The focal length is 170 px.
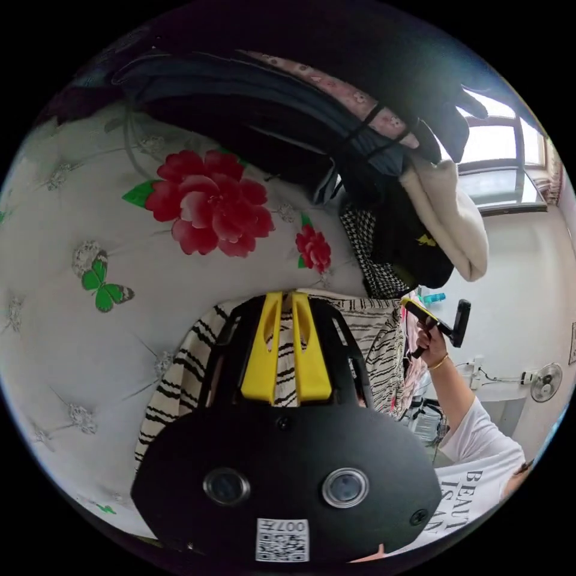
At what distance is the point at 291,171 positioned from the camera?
19.5cm

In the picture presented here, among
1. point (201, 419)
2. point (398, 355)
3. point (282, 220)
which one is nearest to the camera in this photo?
point (201, 419)

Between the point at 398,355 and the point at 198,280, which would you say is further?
the point at 398,355

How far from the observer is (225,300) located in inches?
5.99

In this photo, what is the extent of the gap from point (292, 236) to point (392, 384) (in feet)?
1.684

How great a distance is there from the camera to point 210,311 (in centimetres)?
14.1

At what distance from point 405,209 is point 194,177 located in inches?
11.50

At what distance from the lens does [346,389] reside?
0.061 meters

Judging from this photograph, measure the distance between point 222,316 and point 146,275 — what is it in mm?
77

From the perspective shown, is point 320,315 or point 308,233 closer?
point 320,315

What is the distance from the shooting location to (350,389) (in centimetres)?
6.1

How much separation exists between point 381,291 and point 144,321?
42.8cm

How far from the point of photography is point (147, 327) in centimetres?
10.4

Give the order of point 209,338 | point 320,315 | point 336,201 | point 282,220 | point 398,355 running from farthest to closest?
point 398,355 → point 336,201 → point 282,220 → point 209,338 → point 320,315

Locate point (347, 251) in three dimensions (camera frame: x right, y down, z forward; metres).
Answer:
(0.114, -0.081, 0.319)

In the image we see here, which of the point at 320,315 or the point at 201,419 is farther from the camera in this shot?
the point at 320,315

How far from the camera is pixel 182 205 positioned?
12.7cm

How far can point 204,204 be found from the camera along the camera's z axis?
14.2cm

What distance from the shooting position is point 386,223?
0.248 m

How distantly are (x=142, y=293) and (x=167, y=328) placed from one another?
0.115 ft

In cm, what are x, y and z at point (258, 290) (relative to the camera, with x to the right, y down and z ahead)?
(-3.3, -0.2, 17.7)

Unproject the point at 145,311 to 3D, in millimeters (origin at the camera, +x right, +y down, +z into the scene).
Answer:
(-114, 14, 104)

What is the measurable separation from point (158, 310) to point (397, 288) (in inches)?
16.98
